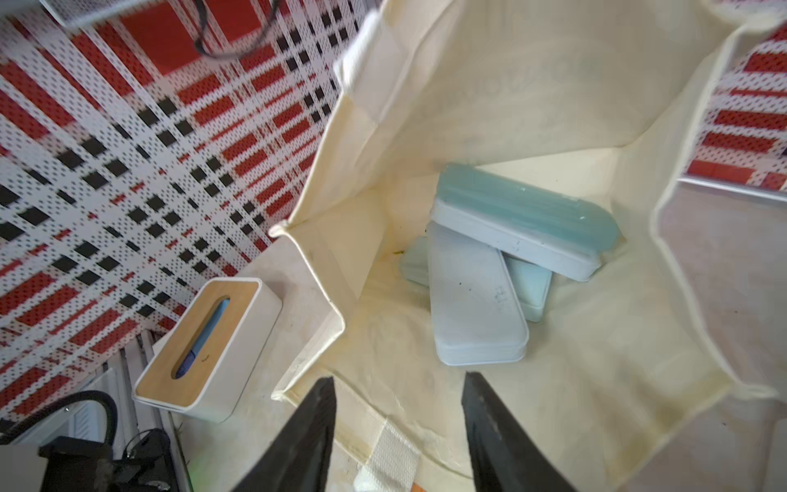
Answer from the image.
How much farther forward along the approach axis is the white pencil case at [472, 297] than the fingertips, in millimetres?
150 millimeters
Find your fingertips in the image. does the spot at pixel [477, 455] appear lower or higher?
Lower
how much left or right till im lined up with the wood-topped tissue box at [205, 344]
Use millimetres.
Left: 274 millimeters
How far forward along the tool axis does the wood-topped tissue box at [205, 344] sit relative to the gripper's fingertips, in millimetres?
225 millimeters
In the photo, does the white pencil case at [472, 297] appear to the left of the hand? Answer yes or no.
No
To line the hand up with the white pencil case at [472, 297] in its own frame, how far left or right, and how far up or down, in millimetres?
Right: 71 millimeters, down: 73 millimeters
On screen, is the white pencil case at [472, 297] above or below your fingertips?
Above
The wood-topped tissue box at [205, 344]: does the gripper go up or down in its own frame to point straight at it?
Down
